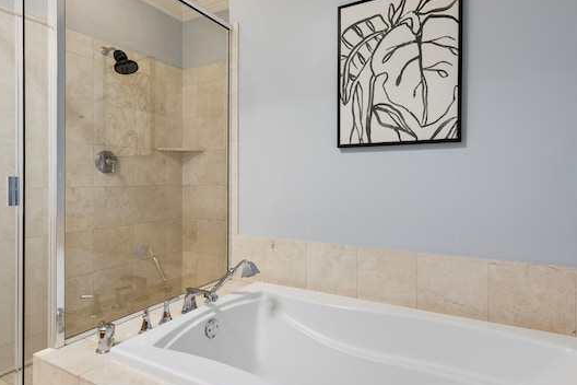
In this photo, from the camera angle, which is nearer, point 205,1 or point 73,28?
point 73,28

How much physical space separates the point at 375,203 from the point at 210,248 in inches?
41.5

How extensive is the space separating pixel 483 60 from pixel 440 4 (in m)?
0.31

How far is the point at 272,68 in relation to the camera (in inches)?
78.0

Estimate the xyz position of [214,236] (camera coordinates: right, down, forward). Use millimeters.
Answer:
(-448, 269, 2195)

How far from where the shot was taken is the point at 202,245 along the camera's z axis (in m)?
2.16

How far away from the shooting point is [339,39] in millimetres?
1747

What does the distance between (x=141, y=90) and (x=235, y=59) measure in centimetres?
57

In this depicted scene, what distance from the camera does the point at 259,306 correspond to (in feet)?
5.98

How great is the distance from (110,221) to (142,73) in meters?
0.79

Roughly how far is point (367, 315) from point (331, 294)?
0.28 meters

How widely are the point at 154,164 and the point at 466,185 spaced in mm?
1575

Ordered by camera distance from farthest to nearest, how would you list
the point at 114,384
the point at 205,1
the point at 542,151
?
1. the point at 205,1
2. the point at 542,151
3. the point at 114,384

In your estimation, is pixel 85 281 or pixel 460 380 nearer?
pixel 460 380

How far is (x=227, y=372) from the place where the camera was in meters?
1.10

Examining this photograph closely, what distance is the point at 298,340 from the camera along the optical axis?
67.1 inches

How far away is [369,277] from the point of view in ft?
5.67

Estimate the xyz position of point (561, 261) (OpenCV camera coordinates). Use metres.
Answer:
(1.06, 0.27, 1.34)

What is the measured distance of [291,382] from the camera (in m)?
1.61

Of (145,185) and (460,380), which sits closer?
(460,380)

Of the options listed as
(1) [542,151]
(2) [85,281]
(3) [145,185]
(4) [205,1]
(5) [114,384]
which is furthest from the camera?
(4) [205,1]

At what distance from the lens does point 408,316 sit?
1504 millimetres

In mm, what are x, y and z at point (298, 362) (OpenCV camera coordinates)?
(50, 779, 1654)
